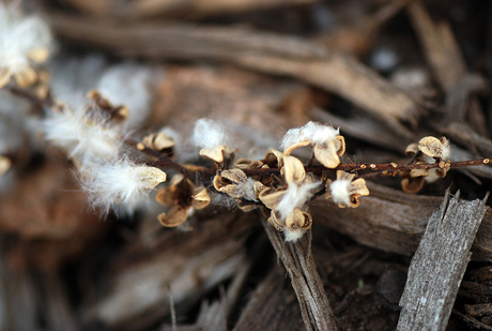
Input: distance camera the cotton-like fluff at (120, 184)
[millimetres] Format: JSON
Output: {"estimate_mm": 87}
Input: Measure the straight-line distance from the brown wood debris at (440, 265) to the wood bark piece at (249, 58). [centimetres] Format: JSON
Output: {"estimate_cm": 7.1}
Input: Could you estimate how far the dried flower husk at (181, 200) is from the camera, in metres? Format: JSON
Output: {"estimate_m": 0.090}
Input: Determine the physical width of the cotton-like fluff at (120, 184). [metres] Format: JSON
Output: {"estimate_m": 0.009}
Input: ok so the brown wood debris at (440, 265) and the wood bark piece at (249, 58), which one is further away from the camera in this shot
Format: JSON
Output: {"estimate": "wood bark piece"}
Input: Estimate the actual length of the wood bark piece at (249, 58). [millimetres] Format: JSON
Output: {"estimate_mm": 95}
